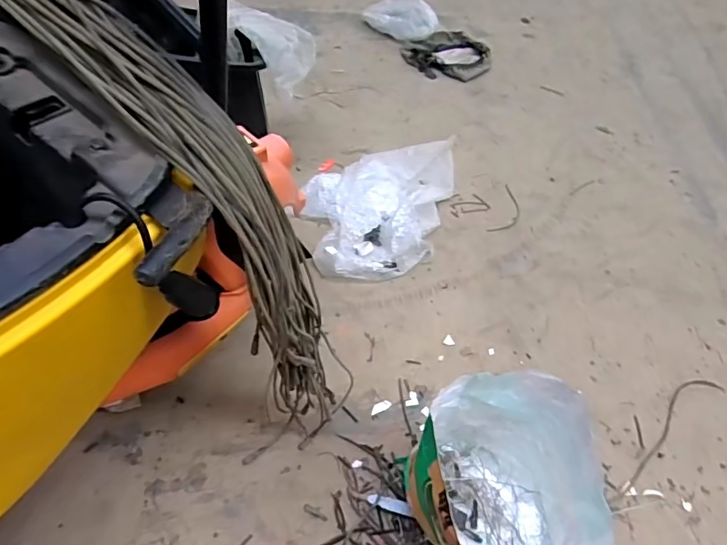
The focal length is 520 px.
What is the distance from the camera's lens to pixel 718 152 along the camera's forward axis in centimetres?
132.9

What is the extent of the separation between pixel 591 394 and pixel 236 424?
60.7 cm

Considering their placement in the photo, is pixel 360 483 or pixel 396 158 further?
pixel 396 158

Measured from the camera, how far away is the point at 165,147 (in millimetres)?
417

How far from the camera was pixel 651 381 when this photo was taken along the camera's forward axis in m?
0.885

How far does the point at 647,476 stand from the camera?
778mm

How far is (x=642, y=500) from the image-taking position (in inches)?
29.60

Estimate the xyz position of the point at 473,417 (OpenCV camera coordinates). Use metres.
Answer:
(0.159, 0.209, 0.731)

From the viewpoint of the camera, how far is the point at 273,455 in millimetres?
827

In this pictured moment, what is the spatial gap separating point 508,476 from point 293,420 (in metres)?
0.344

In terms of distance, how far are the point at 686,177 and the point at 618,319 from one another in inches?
22.16

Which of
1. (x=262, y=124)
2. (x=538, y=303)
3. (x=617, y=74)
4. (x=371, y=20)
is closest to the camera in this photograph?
(x=538, y=303)

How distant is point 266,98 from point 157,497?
3.348 feet

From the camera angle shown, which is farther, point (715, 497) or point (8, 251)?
point (715, 497)

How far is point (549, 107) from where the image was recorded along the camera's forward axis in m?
1.435

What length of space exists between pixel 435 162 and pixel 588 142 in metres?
0.437

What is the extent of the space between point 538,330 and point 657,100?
1.036 m

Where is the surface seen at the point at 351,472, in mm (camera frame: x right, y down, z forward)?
(-16, 311, 804)

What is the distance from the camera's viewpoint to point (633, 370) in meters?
0.900

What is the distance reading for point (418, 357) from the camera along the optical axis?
940 millimetres

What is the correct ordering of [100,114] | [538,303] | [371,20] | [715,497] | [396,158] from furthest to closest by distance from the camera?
[371,20]
[396,158]
[538,303]
[715,497]
[100,114]

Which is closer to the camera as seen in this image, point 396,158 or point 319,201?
point 319,201

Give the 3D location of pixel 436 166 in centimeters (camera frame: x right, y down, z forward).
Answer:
(18.8, -27.0, 129.3)
